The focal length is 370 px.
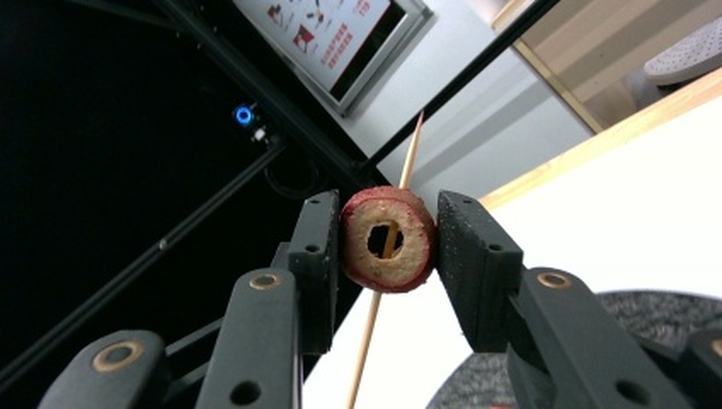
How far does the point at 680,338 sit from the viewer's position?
154mm

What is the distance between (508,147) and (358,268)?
5.016 ft

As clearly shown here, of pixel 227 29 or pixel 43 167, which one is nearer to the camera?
pixel 43 167

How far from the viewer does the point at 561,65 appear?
4.128 ft

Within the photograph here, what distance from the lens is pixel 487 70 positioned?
1370 millimetres

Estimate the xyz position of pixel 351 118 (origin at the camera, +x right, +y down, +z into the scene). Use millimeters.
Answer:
(-41, -406, 1759)

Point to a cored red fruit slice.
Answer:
[387, 239]

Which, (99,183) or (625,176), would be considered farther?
(99,183)

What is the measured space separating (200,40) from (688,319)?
1.651 m

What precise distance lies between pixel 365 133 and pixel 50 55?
1.211 meters

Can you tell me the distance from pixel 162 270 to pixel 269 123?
73.2cm

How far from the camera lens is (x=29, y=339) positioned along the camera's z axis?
991 millimetres

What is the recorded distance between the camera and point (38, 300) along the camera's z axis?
103.0 centimetres

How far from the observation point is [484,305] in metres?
0.076

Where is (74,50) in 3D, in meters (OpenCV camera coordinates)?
(-1.014, -0.545, 1.301)

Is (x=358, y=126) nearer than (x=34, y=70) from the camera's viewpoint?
No

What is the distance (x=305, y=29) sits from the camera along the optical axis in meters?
1.594

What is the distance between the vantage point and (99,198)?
1.197m
